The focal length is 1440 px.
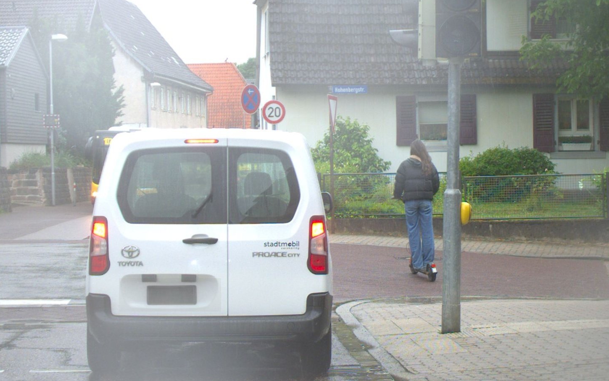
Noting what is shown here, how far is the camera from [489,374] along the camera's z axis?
33.0 feet

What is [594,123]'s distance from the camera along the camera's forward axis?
40433 millimetres

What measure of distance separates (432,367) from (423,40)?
10.9 ft

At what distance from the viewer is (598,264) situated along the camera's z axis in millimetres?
22634

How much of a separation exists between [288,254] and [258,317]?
48 centimetres

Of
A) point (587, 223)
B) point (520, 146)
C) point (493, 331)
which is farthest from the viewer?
point (520, 146)

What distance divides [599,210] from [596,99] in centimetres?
624

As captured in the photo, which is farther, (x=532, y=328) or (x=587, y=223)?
(x=587, y=223)

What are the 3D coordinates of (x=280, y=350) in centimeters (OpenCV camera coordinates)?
(-17, 110, 993)

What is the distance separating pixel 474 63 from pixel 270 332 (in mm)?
27620

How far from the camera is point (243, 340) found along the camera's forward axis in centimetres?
997

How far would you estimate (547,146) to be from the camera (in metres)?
36.8

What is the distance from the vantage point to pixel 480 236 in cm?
2659

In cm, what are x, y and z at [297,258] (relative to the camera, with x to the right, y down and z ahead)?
(-5, 47, 1001)

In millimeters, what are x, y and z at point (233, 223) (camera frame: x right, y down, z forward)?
(-492, 224, 9975)

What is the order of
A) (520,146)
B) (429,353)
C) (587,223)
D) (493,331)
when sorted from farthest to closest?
(520,146), (587,223), (493,331), (429,353)

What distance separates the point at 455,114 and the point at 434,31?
2453 cm

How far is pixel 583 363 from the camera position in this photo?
10.3 meters

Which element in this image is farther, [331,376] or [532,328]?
[532,328]

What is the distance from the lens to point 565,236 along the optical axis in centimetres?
2618

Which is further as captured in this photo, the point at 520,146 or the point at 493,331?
the point at 520,146

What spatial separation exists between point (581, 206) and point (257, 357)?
894 inches

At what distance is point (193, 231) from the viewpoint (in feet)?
32.7
